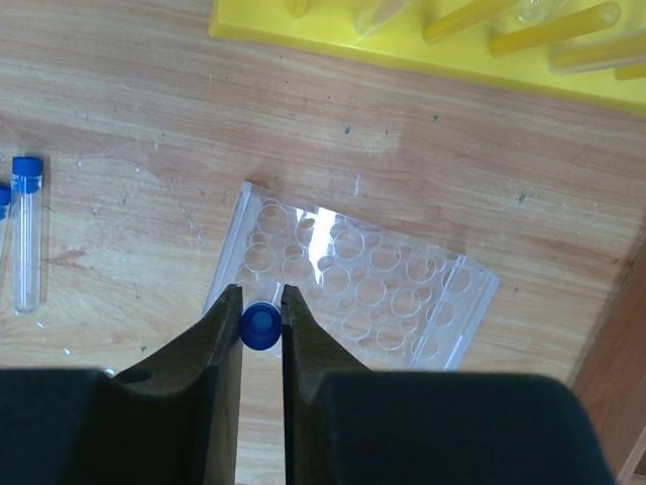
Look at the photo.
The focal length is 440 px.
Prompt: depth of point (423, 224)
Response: 243 millimeters

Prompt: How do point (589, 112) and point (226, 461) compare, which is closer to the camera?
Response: Point (226, 461)

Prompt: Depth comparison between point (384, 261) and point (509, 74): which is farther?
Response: Point (384, 261)

